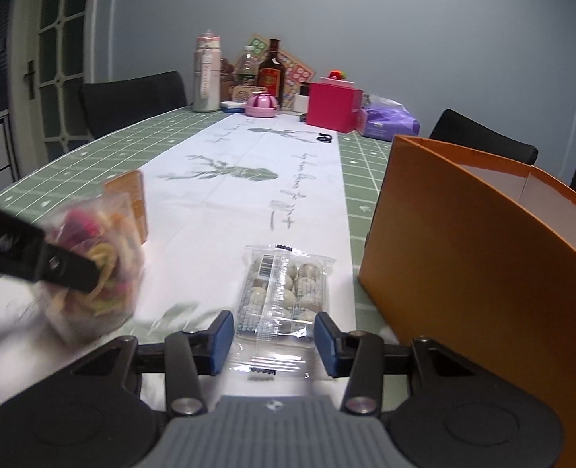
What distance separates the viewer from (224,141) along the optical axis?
528 mm

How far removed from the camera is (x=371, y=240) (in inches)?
8.00

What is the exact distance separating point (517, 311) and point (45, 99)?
2002mm

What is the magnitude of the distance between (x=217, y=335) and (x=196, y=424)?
56 millimetres

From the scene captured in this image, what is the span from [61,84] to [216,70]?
112.4 cm

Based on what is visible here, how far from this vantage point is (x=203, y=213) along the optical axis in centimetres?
28.9

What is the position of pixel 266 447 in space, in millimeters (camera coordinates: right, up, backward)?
(-3, -37, -42)

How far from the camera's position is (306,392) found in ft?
0.450

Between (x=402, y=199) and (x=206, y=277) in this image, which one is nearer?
(x=402, y=199)

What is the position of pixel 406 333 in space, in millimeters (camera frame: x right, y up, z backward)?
(75, -61, -169)

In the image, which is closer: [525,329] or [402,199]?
[525,329]

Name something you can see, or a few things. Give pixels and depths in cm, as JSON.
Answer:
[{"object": "open orange box", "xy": [470, 259], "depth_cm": 12.2}]

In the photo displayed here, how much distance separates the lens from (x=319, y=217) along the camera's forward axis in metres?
0.307

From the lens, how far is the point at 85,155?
437 millimetres

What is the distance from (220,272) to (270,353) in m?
0.089

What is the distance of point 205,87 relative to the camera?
749 mm

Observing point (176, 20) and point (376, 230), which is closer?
point (376, 230)

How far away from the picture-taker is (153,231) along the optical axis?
10.00 inches
